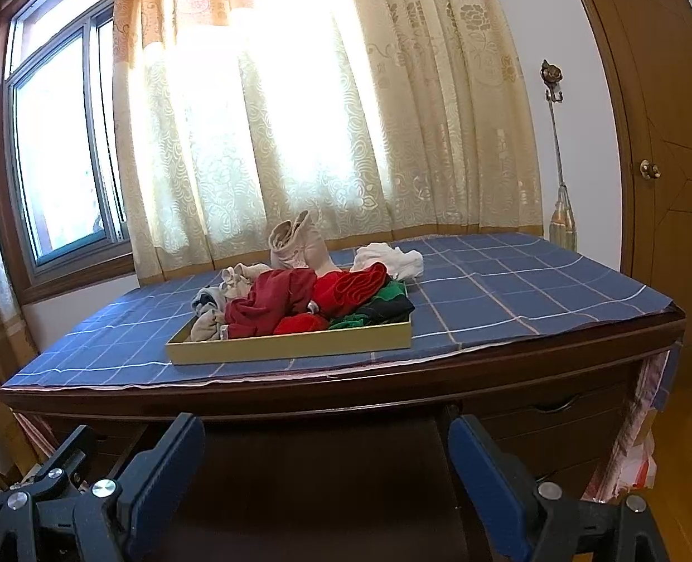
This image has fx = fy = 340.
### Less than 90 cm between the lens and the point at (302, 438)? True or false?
true

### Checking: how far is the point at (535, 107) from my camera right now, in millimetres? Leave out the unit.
764

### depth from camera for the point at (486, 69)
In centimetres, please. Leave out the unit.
68.9

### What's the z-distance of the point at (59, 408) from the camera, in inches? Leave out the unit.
14.8

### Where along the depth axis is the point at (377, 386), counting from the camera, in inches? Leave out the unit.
13.3

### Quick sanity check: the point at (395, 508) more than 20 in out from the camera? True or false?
false

